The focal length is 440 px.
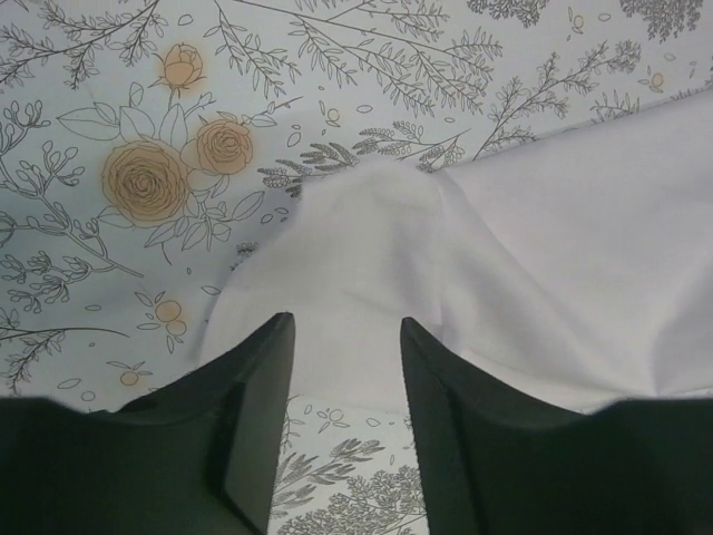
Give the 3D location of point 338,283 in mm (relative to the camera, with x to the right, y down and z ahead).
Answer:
(-5, 7, 241)

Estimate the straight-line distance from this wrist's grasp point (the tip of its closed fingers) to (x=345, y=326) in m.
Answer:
0.100

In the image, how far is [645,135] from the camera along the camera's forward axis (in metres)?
0.262

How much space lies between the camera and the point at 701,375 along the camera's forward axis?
0.320 m

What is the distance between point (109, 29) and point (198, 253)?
0.107 metres

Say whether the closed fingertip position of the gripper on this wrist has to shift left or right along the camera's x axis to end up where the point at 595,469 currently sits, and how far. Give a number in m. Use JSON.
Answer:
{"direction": "right", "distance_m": 0.024}

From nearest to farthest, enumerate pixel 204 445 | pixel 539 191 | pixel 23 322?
pixel 204 445 < pixel 23 322 < pixel 539 191

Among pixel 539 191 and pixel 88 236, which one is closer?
pixel 88 236

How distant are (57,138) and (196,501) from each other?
0.195 m

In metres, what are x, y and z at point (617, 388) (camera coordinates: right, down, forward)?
(0.190, 0.082, 0.304)

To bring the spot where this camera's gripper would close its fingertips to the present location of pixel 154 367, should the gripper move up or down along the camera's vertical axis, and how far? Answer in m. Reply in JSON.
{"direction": "down", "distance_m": 0.033}

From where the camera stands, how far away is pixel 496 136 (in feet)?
0.792

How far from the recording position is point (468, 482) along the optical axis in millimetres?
67

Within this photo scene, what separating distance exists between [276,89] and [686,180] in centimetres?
26.1

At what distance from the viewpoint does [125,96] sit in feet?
0.649

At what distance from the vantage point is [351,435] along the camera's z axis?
26.6 centimetres

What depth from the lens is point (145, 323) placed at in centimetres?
22.4

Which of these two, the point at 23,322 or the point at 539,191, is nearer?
the point at 23,322

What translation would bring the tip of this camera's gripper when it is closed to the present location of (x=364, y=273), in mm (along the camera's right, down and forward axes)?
(11, -17, 94)

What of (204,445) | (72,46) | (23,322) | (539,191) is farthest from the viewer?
(539,191)

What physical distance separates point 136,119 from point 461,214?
0.173 meters

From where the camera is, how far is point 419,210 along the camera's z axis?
241 millimetres

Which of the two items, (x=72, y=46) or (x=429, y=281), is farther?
(x=429, y=281)

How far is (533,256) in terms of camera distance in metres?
0.264

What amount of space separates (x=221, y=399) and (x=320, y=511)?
23.4 cm

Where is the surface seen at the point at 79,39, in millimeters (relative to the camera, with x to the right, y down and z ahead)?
(-117, -102, 189)

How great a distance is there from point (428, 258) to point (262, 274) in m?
0.093
